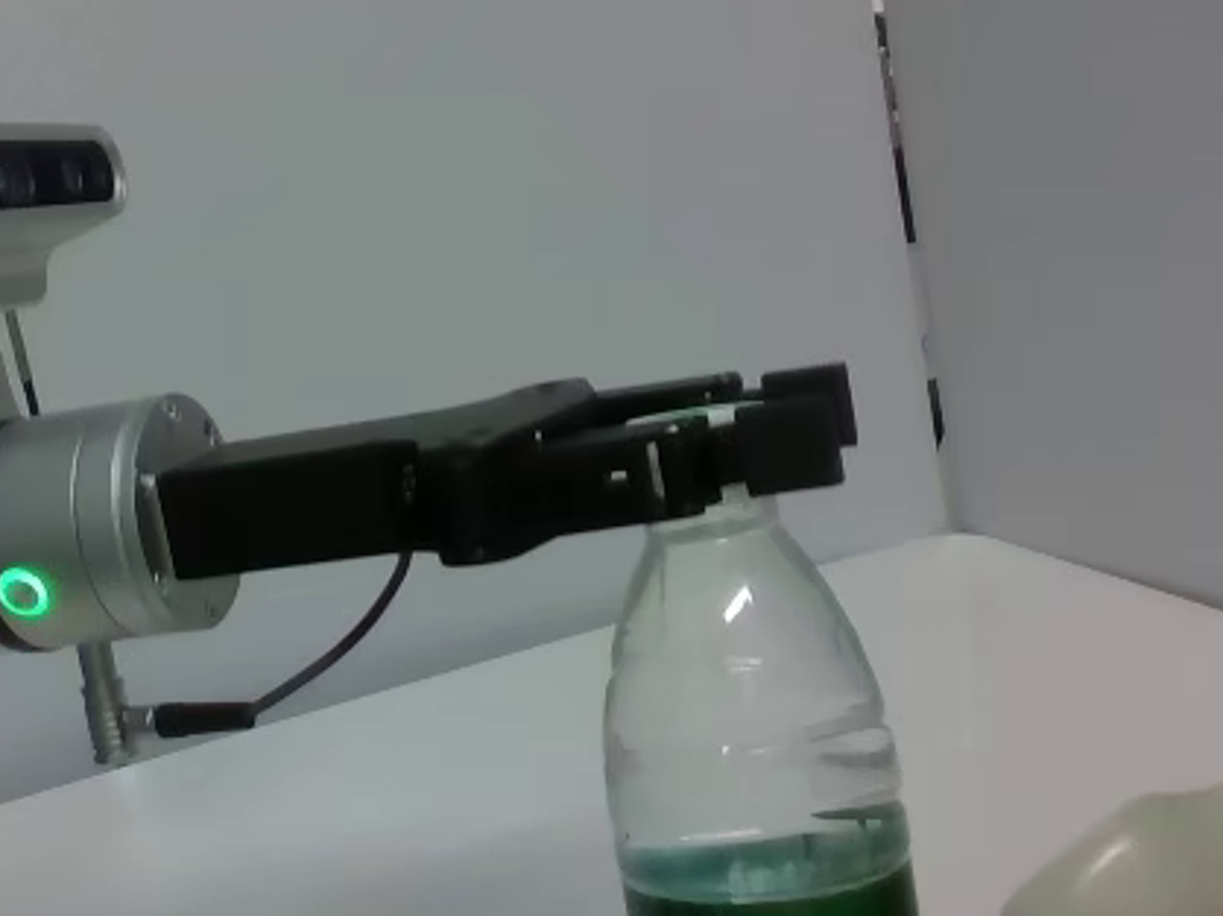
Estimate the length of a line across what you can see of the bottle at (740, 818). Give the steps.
Real span ~ 5.4 cm
Edges: (617, 836), (896, 797)
Span in pixels = sqrt((896 - 617)**2 + (836 - 797)**2) = 282 px
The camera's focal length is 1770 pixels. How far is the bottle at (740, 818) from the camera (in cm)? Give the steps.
Distance from the camera = focal length * real span / span in pixels = 1770 * 5.4 / 282 = 33.9 cm
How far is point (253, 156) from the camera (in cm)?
74.4
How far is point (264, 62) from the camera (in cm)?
73.8
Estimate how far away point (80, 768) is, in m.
0.764
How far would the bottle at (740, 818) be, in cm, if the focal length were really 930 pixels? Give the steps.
Distance from the camera = focal length * real span / span in pixels = 930 * 5.4 / 282 = 17.8 cm
